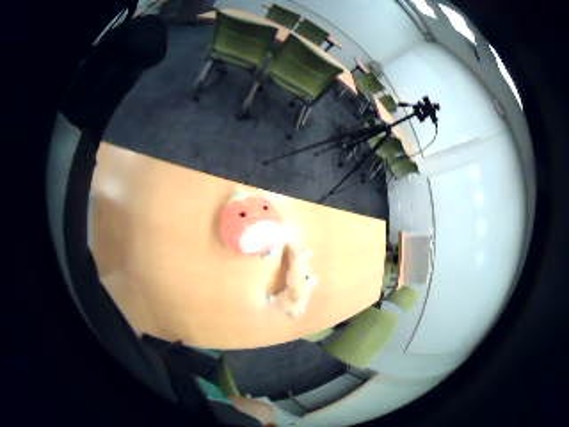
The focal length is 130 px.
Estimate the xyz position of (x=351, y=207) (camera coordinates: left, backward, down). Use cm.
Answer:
(-79.7, -162.4, 2.3)

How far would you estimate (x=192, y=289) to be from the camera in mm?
221

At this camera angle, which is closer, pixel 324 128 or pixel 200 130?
pixel 200 130

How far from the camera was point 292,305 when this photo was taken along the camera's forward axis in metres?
0.26

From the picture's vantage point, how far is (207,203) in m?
0.27

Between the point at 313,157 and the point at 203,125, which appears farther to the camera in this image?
the point at 313,157

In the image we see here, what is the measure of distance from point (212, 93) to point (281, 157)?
40.36 inches

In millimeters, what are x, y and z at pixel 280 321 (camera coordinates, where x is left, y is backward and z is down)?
(25, -304, 329)

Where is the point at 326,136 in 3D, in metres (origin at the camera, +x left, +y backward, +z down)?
(-0.489, -1.598, -0.906)

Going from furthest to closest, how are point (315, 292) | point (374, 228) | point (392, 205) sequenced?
point (392, 205) → point (374, 228) → point (315, 292)

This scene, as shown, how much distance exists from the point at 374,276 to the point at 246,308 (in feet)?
2.04

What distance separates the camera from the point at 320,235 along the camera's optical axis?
1.351 ft

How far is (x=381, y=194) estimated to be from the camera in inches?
82.91

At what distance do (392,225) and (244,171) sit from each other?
259.6 cm

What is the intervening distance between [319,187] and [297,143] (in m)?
0.53

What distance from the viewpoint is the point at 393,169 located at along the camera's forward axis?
1655mm

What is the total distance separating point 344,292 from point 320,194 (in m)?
1.07

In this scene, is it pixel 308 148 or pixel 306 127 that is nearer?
pixel 308 148

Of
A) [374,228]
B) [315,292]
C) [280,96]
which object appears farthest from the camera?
[280,96]

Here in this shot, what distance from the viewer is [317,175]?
141.6 cm

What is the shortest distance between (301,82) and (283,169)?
754mm

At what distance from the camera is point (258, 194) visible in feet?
1.07

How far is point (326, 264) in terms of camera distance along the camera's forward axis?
0.41m
